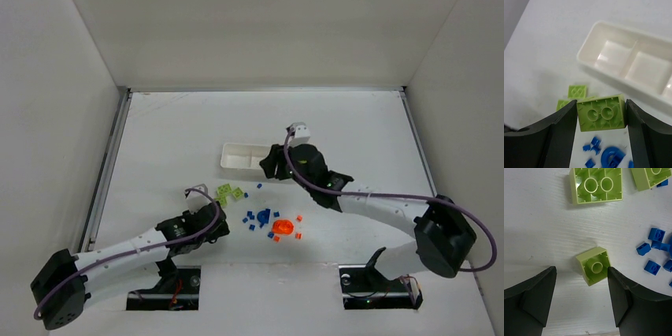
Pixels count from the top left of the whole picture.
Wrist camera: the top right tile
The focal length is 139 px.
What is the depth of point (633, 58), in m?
0.29
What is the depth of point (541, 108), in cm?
37.5
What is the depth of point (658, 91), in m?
0.27
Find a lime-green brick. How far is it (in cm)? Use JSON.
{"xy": [601, 117], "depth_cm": 13.3}
